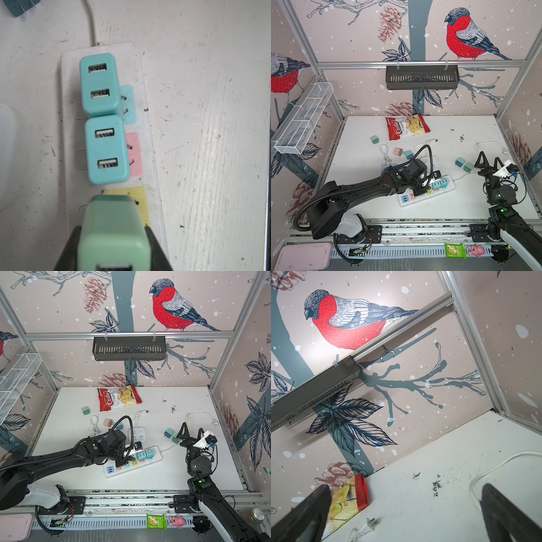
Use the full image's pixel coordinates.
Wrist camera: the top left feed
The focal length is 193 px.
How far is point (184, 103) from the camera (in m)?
0.20
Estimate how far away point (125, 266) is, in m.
0.07
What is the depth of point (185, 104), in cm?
19.9
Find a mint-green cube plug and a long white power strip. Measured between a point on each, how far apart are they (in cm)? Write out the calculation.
Mint-green cube plug: at (111, 254), depth ≈ 6.5 cm
Long white power strip: at (70, 77), depth ≈ 18.3 cm
Gap in the image plane ≈ 9.2 cm
Depth gap = 18.3 − 6.5 = 11.8 cm
Straight-line distance = √(gap in the image plane² + depth gap²) = √(9.2² + 11.8²) = 15.0 cm
